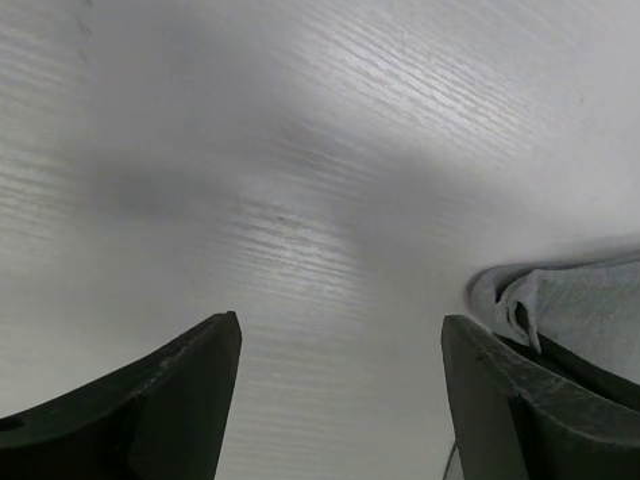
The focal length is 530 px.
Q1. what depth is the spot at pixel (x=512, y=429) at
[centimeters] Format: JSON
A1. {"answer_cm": 8.2}

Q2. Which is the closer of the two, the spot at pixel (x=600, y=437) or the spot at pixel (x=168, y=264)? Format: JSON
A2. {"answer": "spot at pixel (x=600, y=437)"}

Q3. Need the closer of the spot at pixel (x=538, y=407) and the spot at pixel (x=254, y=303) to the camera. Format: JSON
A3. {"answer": "spot at pixel (x=538, y=407)"}

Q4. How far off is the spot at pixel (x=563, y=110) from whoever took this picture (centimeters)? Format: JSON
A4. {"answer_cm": 20.9}

